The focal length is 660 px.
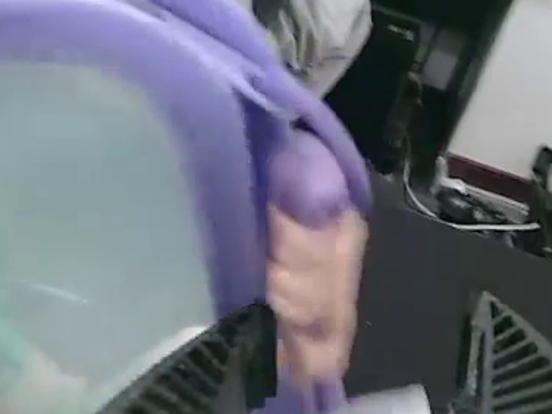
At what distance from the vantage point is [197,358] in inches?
4.36

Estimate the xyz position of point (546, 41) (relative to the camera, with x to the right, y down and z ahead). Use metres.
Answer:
(0.621, -0.379, 1.486)

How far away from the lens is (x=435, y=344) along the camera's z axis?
0.322m

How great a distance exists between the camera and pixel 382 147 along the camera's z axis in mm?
1692

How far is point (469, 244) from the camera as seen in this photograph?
37.9 cm

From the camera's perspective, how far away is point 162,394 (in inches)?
4.02

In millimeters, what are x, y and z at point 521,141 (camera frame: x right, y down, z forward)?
(617, -164, 1629)

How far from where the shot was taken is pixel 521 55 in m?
1.542

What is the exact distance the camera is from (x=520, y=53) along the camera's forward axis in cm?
154.0

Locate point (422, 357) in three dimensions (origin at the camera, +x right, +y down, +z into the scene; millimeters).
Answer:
(70, 72, 314)

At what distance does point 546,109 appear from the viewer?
5.046ft

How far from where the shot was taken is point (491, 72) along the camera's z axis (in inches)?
62.86
